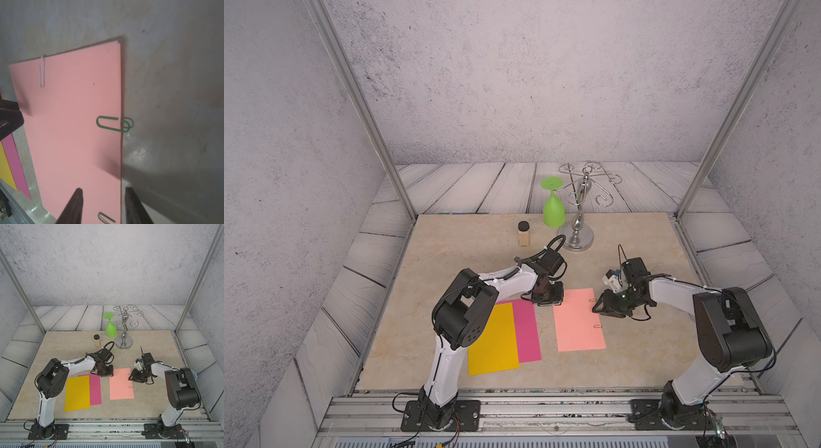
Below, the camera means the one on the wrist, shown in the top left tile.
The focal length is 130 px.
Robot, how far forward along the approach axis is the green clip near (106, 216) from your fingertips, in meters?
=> 0.006 meters ahead.
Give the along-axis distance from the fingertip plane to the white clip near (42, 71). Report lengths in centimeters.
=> About 6.0 centimeters along the axis.
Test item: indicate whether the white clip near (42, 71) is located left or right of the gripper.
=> Left, judging by the image.
